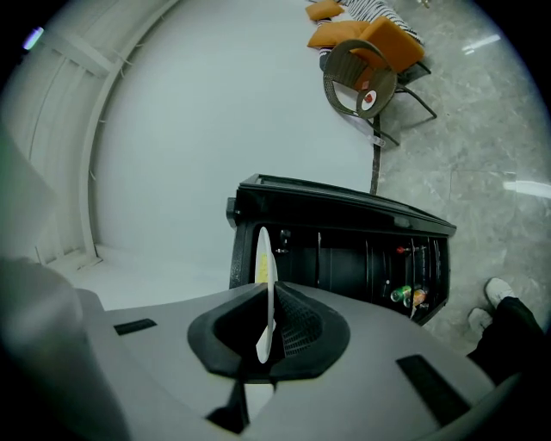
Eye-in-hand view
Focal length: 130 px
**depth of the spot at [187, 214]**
762 mm

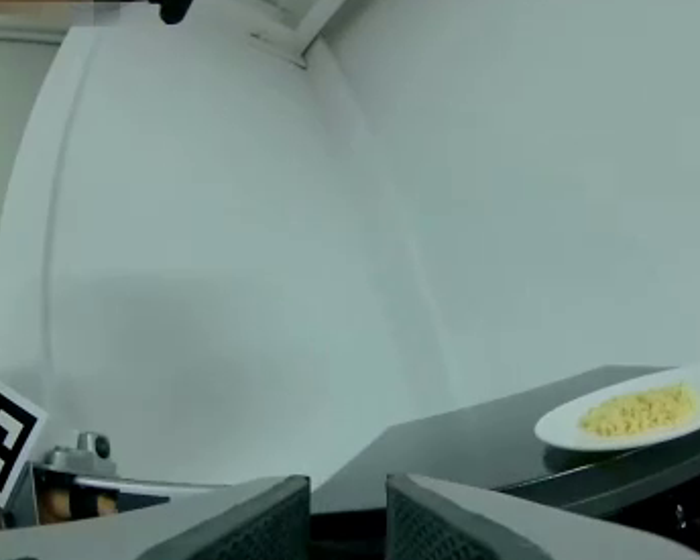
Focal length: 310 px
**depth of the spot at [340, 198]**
1117 mm

